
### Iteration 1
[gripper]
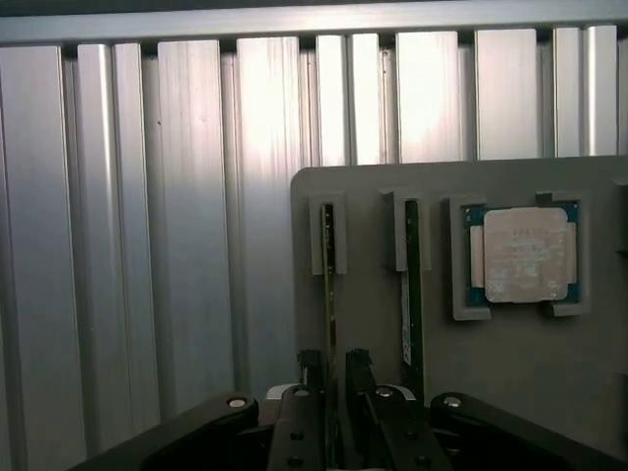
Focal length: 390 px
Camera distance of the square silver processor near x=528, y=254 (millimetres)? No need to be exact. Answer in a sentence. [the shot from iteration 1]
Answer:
It's about 175 millimeters away.
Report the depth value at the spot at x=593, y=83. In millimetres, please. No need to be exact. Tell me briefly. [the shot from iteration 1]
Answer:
About 196 millimeters from the camera.

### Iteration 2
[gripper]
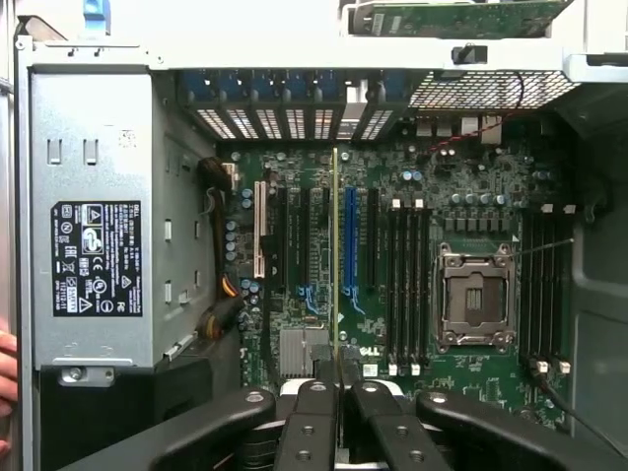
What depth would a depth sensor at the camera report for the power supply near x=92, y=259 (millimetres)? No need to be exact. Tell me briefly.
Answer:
Approximately 213 millimeters.
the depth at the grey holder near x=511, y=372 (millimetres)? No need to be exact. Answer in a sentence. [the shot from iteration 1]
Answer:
It's 190 millimeters away.
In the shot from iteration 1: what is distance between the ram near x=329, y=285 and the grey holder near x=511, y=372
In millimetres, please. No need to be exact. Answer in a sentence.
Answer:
My estimate is 103 millimeters.

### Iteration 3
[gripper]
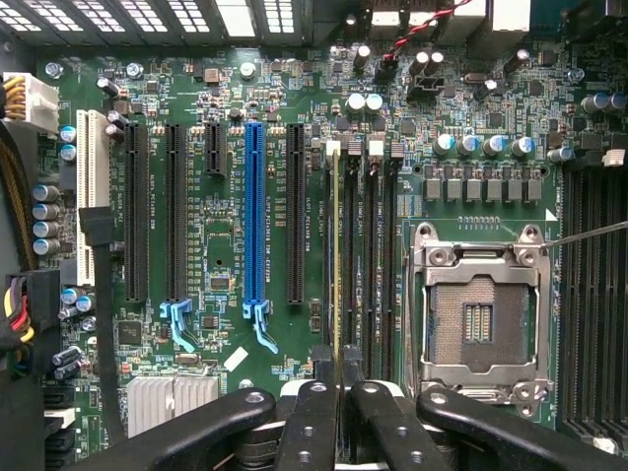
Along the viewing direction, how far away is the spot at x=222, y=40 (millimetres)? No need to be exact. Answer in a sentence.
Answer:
The depth is 197 millimeters.
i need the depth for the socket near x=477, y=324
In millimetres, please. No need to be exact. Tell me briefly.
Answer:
Depth: 201 millimeters.
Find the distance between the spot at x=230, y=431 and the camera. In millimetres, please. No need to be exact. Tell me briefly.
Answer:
Approximately 88 millimeters.

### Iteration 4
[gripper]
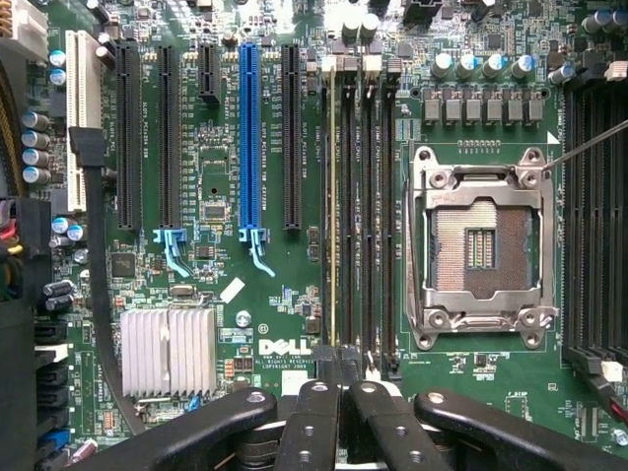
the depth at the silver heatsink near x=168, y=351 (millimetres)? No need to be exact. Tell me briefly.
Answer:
Roughly 190 millimeters from the viewpoint.
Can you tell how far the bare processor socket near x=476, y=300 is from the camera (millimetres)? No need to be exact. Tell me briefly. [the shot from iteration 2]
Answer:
Looks like 358 millimeters.
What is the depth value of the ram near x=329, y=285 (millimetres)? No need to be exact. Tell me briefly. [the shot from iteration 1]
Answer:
173 millimeters or so.
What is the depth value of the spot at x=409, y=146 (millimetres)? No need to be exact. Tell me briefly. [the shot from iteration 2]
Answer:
About 354 millimeters from the camera.
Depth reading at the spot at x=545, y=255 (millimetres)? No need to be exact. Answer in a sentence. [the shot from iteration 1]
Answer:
It's about 175 millimeters away.
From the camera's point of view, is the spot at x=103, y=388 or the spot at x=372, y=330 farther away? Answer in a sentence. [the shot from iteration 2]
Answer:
It would be the spot at x=372, y=330.
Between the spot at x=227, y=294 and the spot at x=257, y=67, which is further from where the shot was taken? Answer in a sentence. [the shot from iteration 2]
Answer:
The spot at x=227, y=294 is more distant.
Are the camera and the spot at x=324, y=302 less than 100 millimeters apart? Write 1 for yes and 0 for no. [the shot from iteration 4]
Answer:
0
